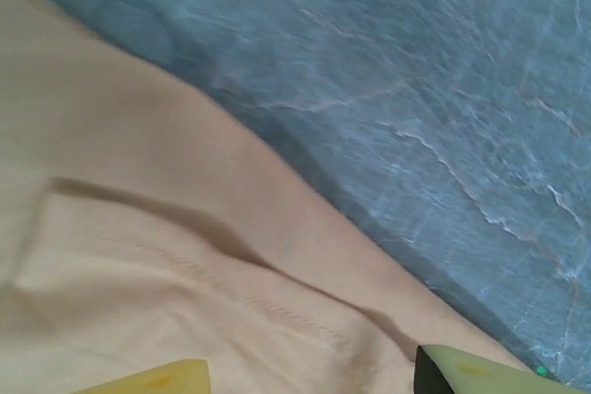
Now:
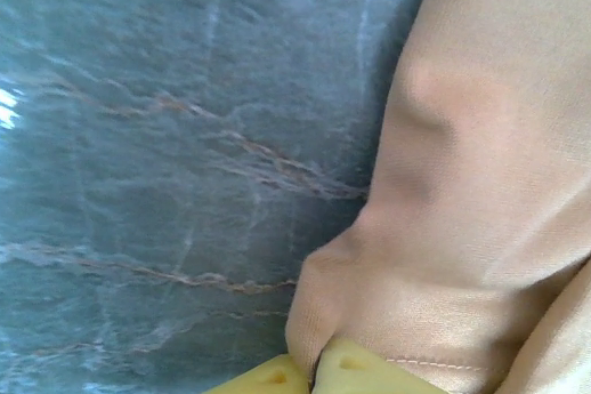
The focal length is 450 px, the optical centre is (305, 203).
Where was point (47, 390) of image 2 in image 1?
out of view
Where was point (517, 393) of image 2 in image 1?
out of view
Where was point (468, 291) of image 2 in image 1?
out of view
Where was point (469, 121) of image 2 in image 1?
out of view
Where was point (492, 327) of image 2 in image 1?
out of view
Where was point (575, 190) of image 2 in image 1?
out of view
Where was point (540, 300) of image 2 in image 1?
out of view
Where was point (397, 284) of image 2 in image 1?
out of view
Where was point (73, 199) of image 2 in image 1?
out of view
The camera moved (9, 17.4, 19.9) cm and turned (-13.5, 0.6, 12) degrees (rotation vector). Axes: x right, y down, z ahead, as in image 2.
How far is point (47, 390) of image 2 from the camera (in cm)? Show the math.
In image 1: out of view, so can't triangulate
Depth ≈ 8.8 cm
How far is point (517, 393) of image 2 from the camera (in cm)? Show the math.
In image 1: out of view, so can't triangulate
Depth ≈ 11.5 cm
